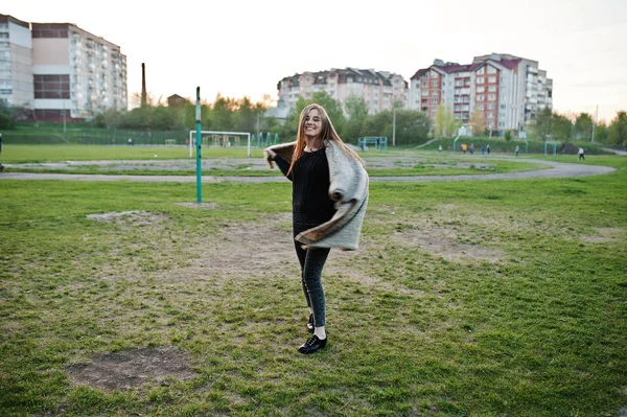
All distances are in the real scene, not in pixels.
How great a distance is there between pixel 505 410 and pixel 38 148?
60.3 meters

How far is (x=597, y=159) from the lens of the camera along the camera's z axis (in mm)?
47312

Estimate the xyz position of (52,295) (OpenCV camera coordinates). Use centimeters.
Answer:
(-278, 93, 551)

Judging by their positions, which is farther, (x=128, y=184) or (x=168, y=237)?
(x=128, y=184)

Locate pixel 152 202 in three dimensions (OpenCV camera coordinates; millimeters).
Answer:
(-4060, -158, 12969)

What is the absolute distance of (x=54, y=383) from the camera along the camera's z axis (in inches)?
141

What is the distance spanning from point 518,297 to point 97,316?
4373 mm

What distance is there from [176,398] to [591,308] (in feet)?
13.6

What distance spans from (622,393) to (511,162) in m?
37.3

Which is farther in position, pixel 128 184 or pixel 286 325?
pixel 128 184

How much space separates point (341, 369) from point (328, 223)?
3.68 feet

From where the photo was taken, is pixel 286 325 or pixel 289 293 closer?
pixel 286 325

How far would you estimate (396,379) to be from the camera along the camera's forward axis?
12.1 feet

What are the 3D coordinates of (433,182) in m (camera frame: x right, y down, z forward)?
(4.67, -1.02, 20.14)

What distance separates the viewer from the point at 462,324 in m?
4.81

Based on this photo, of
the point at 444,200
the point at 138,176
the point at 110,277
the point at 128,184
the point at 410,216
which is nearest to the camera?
the point at 110,277

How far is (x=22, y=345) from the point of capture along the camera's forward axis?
13.7 ft

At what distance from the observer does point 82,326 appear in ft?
15.3

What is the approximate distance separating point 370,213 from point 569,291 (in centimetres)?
625

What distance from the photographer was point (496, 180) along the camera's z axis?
21.5m

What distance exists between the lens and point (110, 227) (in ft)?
31.1

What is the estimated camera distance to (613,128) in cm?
7744

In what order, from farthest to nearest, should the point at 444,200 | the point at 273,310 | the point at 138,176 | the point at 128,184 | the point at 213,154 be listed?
the point at 213,154 > the point at 138,176 > the point at 128,184 > the point at 444,200 > the point at 273,310
